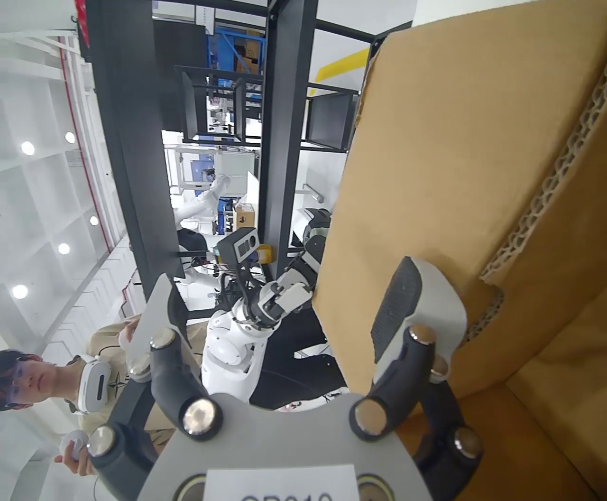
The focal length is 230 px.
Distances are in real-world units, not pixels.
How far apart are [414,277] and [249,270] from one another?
286mm

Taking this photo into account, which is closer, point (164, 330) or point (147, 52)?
point (164, 330)

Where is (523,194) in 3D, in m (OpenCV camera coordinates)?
(0.076, -0.019, 0.070)

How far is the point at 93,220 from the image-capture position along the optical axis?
4407mm

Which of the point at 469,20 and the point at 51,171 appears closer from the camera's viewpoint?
the point at 469,20

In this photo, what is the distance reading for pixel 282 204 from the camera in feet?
1.763

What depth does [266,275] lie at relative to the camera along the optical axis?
76.6 centimetres

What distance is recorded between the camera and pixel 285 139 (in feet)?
1.598

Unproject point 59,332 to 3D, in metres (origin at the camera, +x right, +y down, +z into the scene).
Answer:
(-3.531, 1.221, 3.276)

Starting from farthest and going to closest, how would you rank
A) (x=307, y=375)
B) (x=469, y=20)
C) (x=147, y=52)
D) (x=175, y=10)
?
(x=175, y=10), (x=307, y=375), (x=147, y=52), (x=469, y=20)

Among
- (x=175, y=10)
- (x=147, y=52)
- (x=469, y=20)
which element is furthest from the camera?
(x=175, y=10)

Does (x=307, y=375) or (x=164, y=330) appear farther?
(x=307, y=375)

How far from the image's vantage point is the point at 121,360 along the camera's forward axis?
78.9 cm

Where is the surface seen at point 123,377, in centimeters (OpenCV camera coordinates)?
(-59.4, 44.3, 78.0)

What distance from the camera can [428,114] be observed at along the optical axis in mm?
104

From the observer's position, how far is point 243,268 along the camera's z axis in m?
0.335

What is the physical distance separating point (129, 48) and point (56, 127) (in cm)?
505.7

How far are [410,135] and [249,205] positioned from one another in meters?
1.649

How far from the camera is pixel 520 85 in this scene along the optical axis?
0.222ft

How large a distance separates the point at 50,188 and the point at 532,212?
17.759 feet

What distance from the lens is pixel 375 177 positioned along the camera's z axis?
0.466 ft

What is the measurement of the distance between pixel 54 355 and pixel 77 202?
2.649 metres

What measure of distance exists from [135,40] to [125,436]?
687 mm
